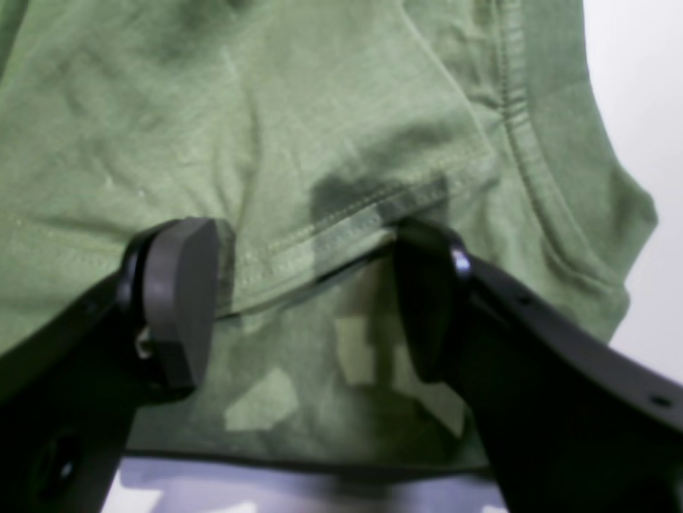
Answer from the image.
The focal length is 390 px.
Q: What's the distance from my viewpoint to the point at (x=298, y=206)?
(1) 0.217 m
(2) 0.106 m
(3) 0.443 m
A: 2
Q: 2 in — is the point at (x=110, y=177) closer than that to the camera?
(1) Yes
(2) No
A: 2
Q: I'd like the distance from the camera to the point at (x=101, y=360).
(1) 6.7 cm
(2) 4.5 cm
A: 1
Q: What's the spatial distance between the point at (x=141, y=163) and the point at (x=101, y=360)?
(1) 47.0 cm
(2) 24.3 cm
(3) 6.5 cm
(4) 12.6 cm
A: 3
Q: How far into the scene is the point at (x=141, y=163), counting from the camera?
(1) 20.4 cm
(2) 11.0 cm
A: 2
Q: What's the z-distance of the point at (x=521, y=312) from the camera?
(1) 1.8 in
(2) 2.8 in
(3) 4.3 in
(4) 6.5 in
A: 2
